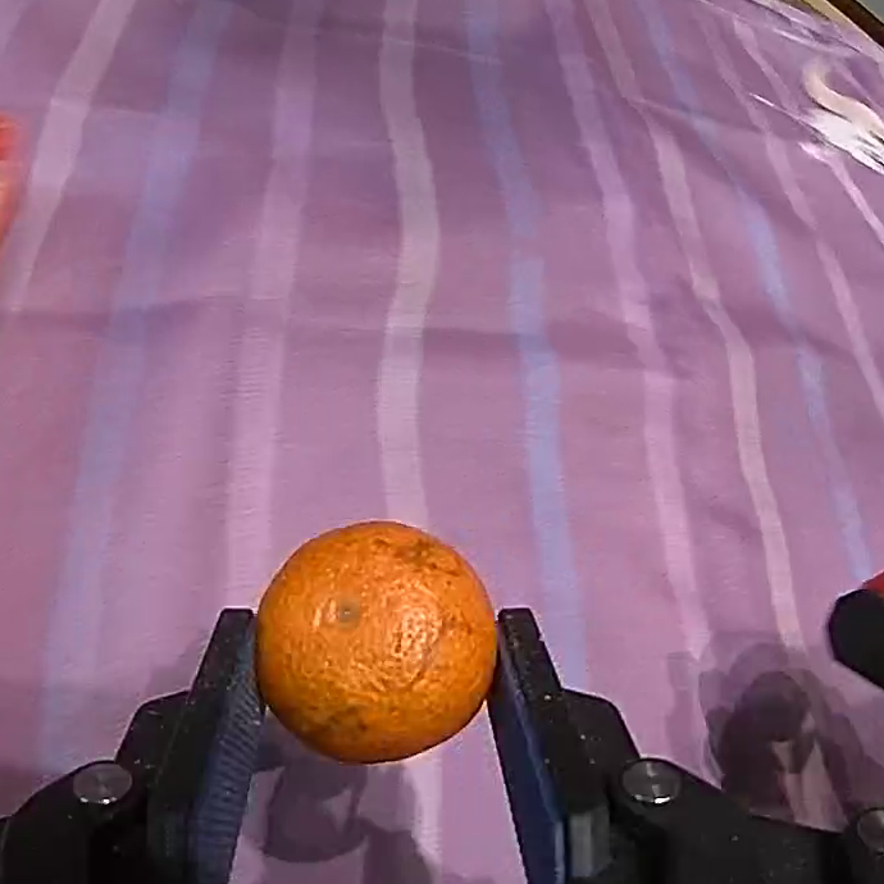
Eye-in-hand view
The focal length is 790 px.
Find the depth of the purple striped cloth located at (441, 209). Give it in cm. 27.6 cm
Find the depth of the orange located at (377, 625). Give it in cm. 10.7 cm
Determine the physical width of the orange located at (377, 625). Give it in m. 0.034 m
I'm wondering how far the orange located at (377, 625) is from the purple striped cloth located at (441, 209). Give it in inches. 7.9 in
